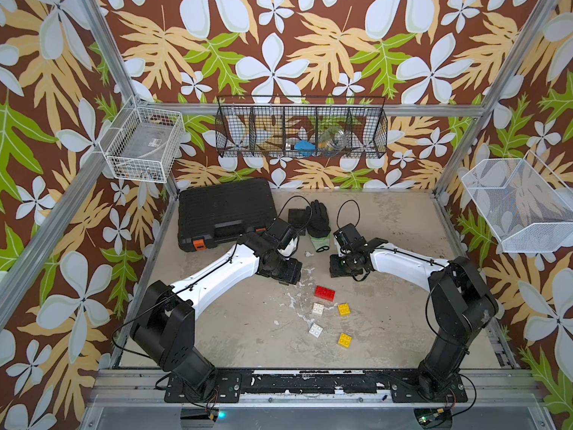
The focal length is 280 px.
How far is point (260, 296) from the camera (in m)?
0.92
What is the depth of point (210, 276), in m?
0.51
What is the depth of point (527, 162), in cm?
78.5
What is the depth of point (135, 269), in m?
0.97
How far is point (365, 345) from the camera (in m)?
0.83
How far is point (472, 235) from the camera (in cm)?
104.0
